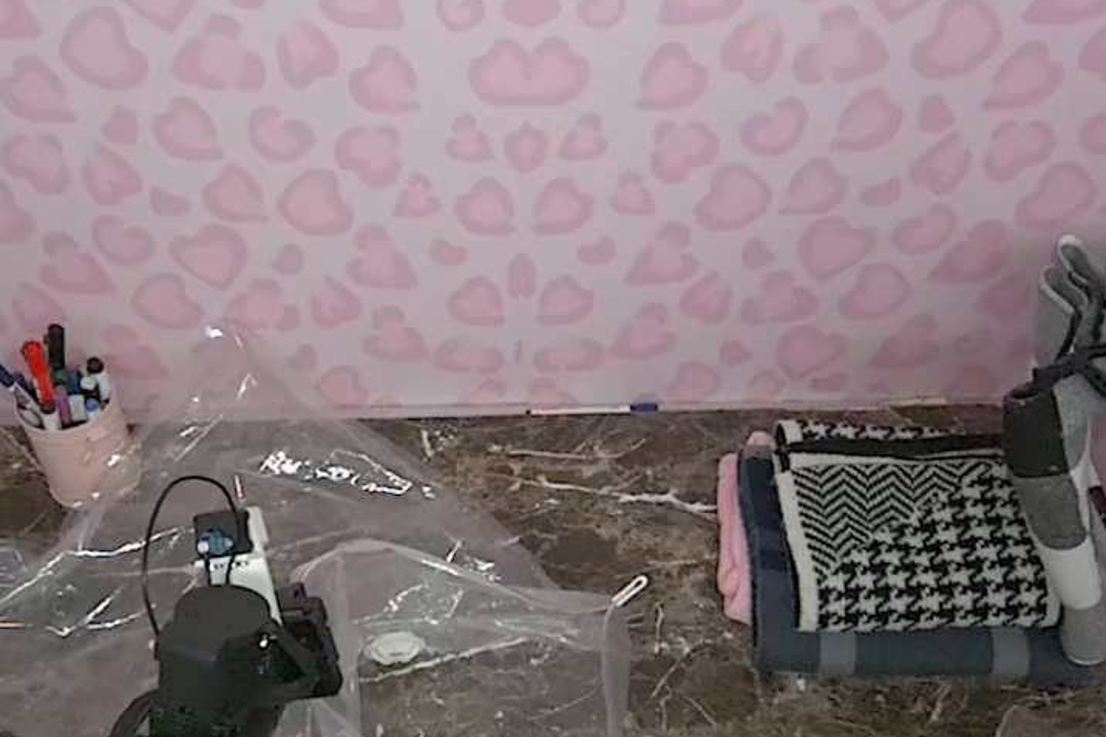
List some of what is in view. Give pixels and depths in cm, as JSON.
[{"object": "dark blue striped blanket", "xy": [776, 601], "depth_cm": 102.3}, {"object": "pink fluffy blanket", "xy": [732, 563], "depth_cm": 107.1}, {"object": "pink pen holder cup", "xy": [94, 464], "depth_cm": 110.2}]
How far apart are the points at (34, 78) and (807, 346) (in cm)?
79.0
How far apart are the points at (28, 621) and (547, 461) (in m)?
0.526
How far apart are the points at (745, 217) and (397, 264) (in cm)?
33.7
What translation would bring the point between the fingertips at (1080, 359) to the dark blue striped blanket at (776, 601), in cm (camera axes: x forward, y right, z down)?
14.4, -19.2, 19.6
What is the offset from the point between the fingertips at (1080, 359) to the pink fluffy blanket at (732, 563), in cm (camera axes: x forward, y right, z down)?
19.2, -21.9, 16.4
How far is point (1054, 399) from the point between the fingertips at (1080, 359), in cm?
7.8
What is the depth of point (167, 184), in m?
1.066
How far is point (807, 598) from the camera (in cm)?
98.7
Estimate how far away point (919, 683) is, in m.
1.018
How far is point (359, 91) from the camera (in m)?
1.005
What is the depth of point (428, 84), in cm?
100.0
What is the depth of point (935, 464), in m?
1.047
